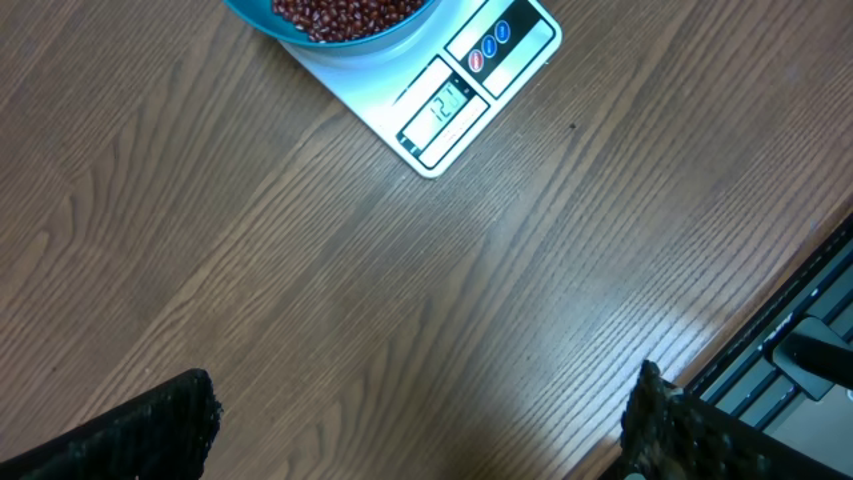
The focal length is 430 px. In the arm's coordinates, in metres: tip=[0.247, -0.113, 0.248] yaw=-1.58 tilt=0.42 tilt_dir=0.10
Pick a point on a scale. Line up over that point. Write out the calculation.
Scale: at (428, 87)
Where the gripper would land: (441, 271)
Error right in the picture ~ -0.011 m
Error up in the picture ~ 0.142 m
Picture right, in the arm's axes = (cos(yaw), sin(yaw)) = (cos(-1.58), sin(-1.58)) = (-0.009, -1.000)
Picture up, in the arm's axes = (-sin(yaw), cos(yaw)) = (1.000, -0.009)
Move = error right * picture right + error up * picture up = -0.011 * (-0.009, -1.000) + 0.142 * (1.000, -0.009) = (0.142, 0.010) m
Goal = tip + move = (0.247, -0.113) + (0.142, 0.010) = (0.389, -0.103) m
Distance to move = sqrt(0.142**2 + 0.010**2) = 0.142 m
Lined up already (within 0.02 m)? 0.142 >= 0.02, so no
